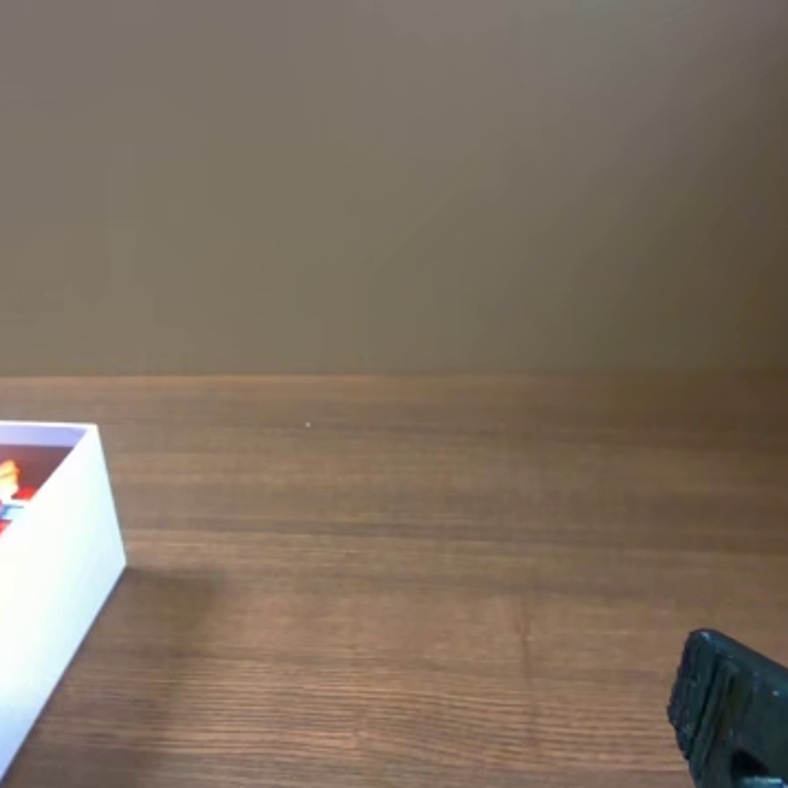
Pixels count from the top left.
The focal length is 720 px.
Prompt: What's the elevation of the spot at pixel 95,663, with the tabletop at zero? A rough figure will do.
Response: It's 0 cm up.

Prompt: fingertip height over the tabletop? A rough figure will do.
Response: The drop is 19 cm.

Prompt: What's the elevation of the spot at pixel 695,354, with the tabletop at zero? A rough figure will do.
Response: It's 2 cm up.

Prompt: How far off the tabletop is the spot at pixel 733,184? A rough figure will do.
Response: Its height is 16 cm.

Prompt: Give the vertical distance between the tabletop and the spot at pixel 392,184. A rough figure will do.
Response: Its height is 17 cm.

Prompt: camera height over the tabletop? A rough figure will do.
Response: It's 26 cm up.

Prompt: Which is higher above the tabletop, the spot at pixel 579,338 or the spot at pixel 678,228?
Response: It's the spot at pixel 678,228.

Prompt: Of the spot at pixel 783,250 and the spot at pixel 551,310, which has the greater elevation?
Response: The spot at pixel 783,250 is higher.

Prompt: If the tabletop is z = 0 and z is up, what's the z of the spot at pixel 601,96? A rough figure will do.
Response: Its height is 23 cm.

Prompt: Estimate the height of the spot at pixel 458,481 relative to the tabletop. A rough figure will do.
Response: It's 0 cm up.

